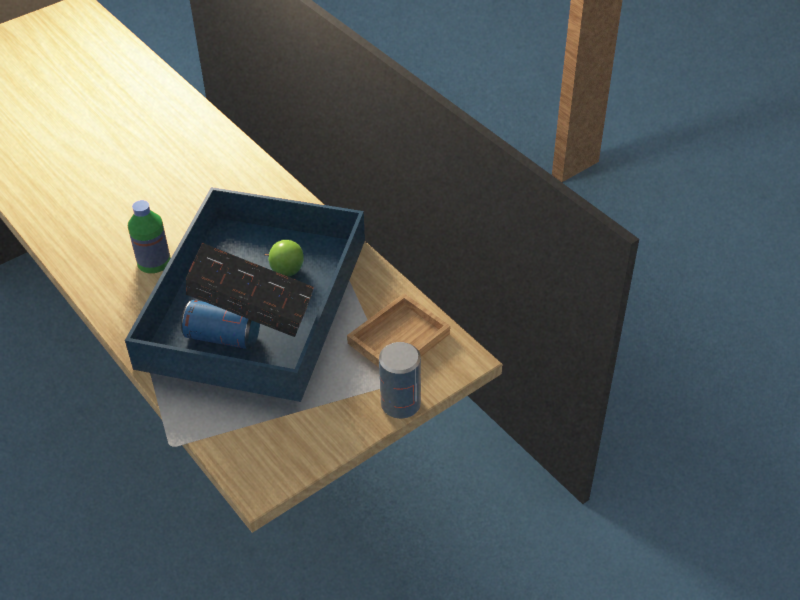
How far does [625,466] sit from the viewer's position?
8.460 ft

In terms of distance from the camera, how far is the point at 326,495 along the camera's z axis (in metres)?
2.535

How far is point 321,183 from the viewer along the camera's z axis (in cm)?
284.4

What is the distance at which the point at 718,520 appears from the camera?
247.6 cm

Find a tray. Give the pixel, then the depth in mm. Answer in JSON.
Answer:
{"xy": [398, 327], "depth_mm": 1963}

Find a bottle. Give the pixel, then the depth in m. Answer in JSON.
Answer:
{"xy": [148, 238], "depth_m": 2.007}

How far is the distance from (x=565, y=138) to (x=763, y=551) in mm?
1284

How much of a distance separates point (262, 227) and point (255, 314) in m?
0.331

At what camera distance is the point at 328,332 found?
196.0 centimetres

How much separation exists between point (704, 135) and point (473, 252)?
4.444 feet

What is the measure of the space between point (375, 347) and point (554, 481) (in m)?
0.807

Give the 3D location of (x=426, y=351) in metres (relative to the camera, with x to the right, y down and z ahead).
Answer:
(0.046, 0.088, 1.924)

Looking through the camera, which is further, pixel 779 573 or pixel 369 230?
pixel 369 230

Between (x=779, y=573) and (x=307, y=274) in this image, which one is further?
(x=779, y=573)

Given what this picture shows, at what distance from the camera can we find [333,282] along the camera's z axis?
1941mm

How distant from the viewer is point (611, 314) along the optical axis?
2.076m

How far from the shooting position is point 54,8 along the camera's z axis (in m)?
2.704

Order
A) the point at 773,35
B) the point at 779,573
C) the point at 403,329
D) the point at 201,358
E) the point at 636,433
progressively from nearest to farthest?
the point at 201,358 < the point at 403,329 < the point at 779,573 < the point at 636,433 < the point at 773,35

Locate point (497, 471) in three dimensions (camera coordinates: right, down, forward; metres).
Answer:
(0.224, 0.394, 2.574)
